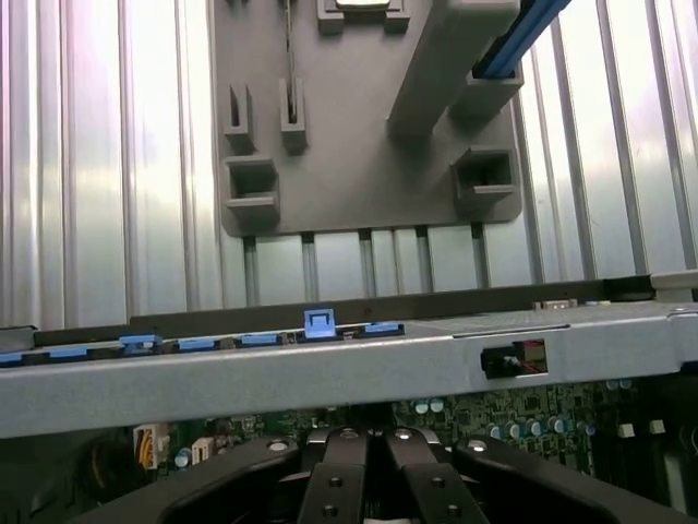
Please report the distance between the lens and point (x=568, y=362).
126 mm.
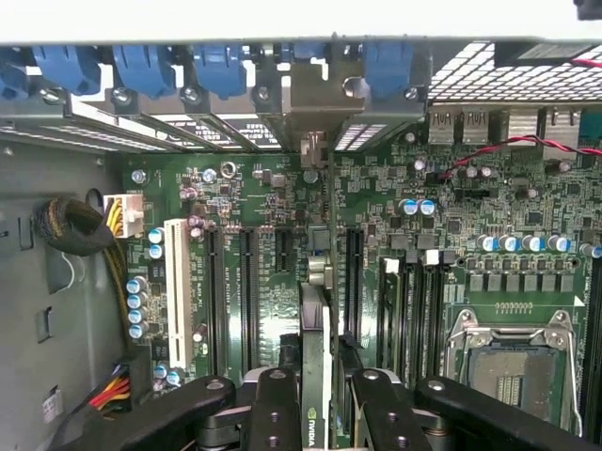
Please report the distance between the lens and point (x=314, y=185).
214 mm.
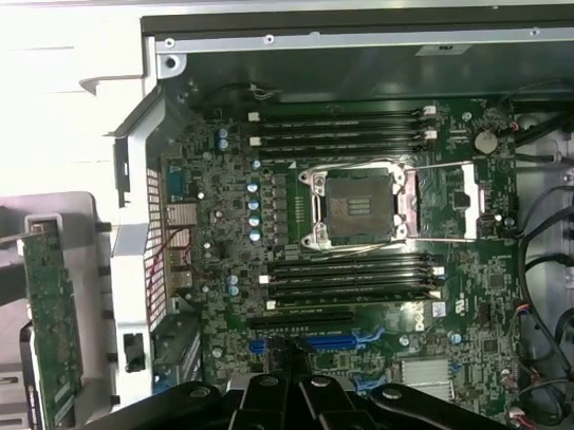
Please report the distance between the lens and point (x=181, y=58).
208 mm.
